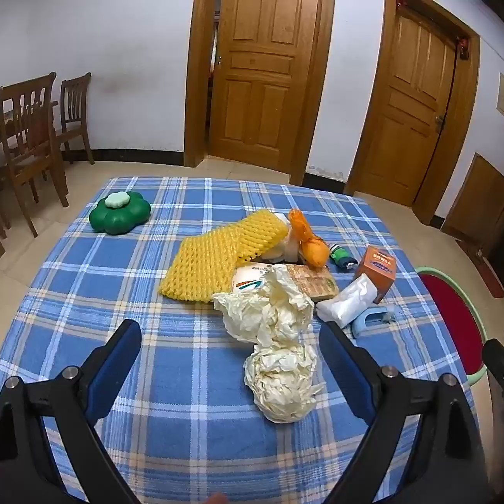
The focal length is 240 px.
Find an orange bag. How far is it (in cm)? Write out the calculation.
Location: (315, 251)
Edge pixels: (288, 216), (324, 264)
Size in pixels = √((324 - 288)² + (264 - 216)²) = 60 px
Physical size ≈ 6.3 cm
Depth = focal length · physical size / size in pixels = 240 · 6.3 / 60 = 25.2 cm
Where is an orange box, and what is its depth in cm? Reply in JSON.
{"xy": [377, 263], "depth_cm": 24.2}
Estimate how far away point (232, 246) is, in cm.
22.9
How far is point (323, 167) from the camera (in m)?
1.657
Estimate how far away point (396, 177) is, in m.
1.727
